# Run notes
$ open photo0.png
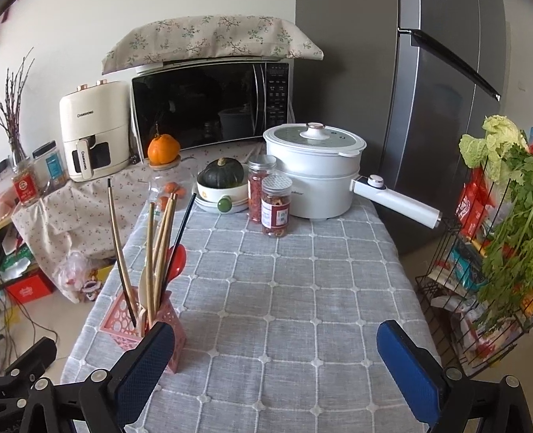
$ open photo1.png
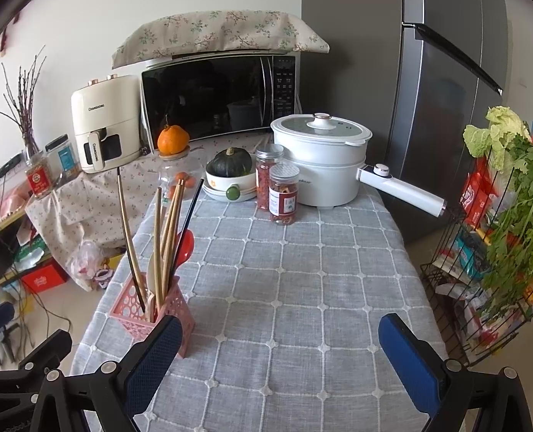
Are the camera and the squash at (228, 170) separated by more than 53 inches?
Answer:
No
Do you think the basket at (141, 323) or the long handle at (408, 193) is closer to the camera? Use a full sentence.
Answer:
Depth-wise, of the basket at (141, 323) and the long handle at (408, 193), the nearer is the basket.
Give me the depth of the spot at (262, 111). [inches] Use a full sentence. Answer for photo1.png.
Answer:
The spot at (262, 111) lies at roughly 26.5 inches from the camera.
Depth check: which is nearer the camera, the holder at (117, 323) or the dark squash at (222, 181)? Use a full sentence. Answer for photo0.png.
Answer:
Comparing the holder at (117, 323) with the dark squash at (222, 181), the nearer to the camera is the holder.
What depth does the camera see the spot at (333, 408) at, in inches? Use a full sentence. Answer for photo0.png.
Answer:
The camera sees the spot at (333, 408) at a depth of 8.5 inches.
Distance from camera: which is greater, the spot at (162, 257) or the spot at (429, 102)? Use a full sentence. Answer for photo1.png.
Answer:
Of the spot at (162, 257) and the spot at (429, 102), the one farther from the camera is the spot at (429, 102).
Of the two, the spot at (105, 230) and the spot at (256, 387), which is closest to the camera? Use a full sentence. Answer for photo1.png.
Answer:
From the camera's viewpoint, the closer of the spot at (105, 230) and the spot at (256, 387) is the spot at (256, 387).
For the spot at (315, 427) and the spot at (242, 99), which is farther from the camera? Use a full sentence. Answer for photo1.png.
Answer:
Between the spot at (315, 427) and the spot at (242, 99), the more distant from the lens is the spot at (242, 99).
